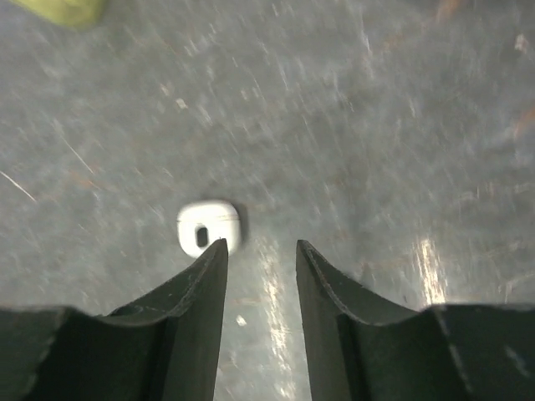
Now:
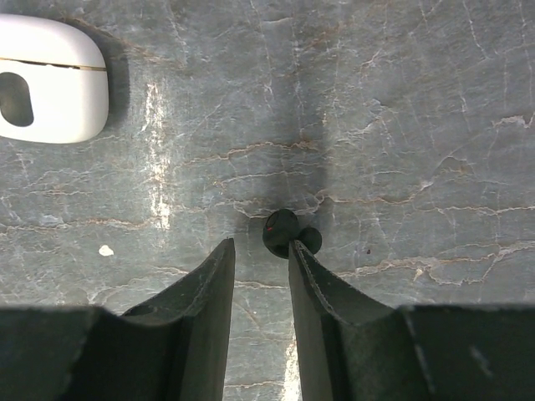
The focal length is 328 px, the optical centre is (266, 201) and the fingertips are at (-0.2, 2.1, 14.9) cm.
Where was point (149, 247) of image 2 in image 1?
[265, 315]
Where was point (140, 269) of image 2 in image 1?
[261, 330]
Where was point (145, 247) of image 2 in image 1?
[263, 316]
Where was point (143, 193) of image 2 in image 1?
[260, 281]
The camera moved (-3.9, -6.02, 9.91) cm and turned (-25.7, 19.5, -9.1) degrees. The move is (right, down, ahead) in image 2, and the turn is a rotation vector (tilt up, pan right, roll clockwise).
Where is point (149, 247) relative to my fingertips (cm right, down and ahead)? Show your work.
In image 1: (265, 315)
Lens distortion: small
With the camera's turn undone = (265, 315) rotated by (25.7, -19.5, 9.1) degrees = (143, 154)
Parallax in y = 154 - 247 = -93 px
Pixels from centre = 154 - 201 = -47 px
Depth = (focal length · move down - pixels from centre · move ahead) / parallax = (328 · (-6.02) - (-47) · 9.91) / (-93) = (-1974.56 - (-465.77)) / (-93) = -1508.79 / (-93) = 16.2 cm
Right of the camera = (x - centre x) · depth / focal length = (149 - 266) · 16.2 / 328 = -5.8 cm
Down from the camera = (y - centre y) · depth / focal length = (247 - 201) · 16.2 / 328 = 2.3 cm
Offset = (right, down, depth) - fingertips = (-5.8, 2.3, 16.2) - (-0.2, 2.1, 14.9) = (-5.6, 0.2, 1.3) cm
If I closed now, would that point be between the fingertips? no
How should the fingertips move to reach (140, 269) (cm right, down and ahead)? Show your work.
In image 1: (261, 330)
Lens distortion: small
With the camera's turn undone = (261, 330) rotated by (25.7, -19.5, 9.1) degrees = (138, 168)
Parallax in y = 168 - 269 = -101 px
Pixels from centre = 168 - 201 = -33 px
Depth = (focal length · move down - pixels from centre · move ahead) / parallax = (328 · (-6.02) - (-33) · 9.91) / (-101) = (-1974.56 - (-327.03)) / (-101) = -1647.53 / (-101) = 16.3 cm
Right of the camera = (x - centre x) · depth / focal length = (140 - 266) · 16.3 / 328 = -6.3 cm
Down from the camera = (y - centre y) · depth / focal length = (269 - 201) · 16.3 / 328 = 3.4 cm
Offset = (right, down, depth) - fingertips = (-6.3, 3.4, 16.3) - (-0.2, 2.1, 14.9) = (-6.1, 1.3, 1.4) cm
If I closed now, would that point be between the fingertips? no
